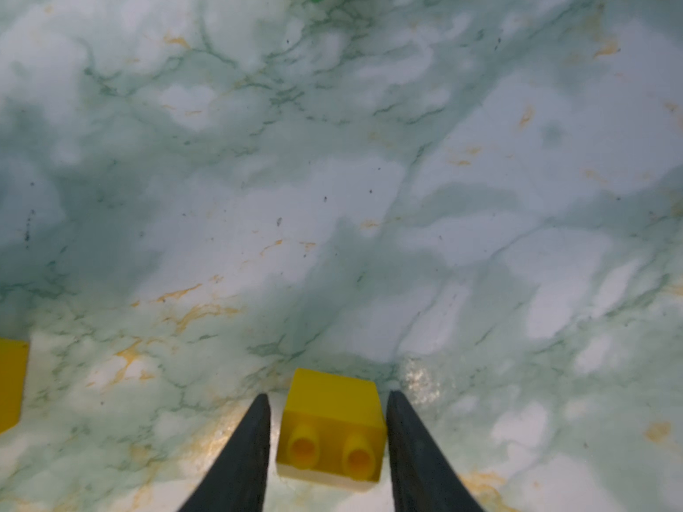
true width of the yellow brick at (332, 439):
30mm
